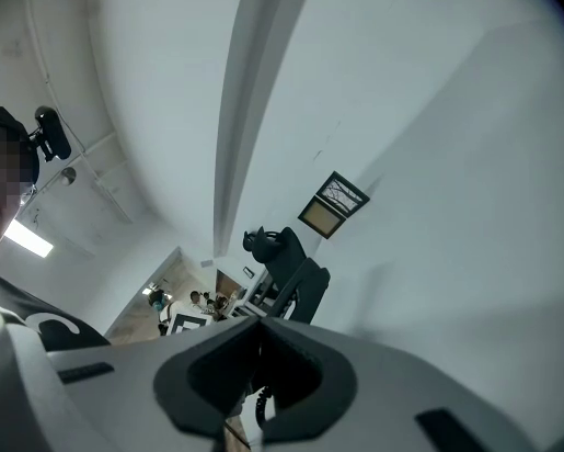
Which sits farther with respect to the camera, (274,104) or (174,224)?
(174,224)

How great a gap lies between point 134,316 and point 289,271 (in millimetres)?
4986

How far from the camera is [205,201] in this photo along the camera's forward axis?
4.285 feet

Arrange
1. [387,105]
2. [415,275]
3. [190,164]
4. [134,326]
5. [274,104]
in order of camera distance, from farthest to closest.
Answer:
[134,326] → [190,164] → [274,104] → [387,105] → [415,275]

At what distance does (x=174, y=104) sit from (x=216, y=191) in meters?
0.633

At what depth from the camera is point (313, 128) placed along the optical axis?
690 millimetres

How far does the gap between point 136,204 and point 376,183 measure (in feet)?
10.432

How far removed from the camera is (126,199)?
1.918 meters

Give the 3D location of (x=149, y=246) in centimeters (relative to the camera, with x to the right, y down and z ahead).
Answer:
(-219.1, 31.0, 225.9)

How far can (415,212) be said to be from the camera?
0.274 m

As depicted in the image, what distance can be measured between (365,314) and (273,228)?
1158mm

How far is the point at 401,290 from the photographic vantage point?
206 mm

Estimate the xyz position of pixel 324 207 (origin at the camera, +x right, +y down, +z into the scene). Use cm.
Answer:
(15.3, -6.5, 58.8)

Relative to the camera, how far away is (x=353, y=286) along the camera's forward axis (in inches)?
12.43

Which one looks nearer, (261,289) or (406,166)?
(406,166)

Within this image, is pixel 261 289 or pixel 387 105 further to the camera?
pixel 261 289

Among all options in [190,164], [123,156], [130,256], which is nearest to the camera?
[190,164]

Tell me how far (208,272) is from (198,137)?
319.2cm

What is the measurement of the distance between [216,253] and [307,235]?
1680mm

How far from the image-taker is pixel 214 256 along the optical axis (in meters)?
2.409

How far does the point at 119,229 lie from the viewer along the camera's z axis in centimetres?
213.6

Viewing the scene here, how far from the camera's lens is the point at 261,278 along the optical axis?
5.814ft

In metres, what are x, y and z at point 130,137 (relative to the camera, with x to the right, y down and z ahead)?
(-1.431, -0.887, 1.141)
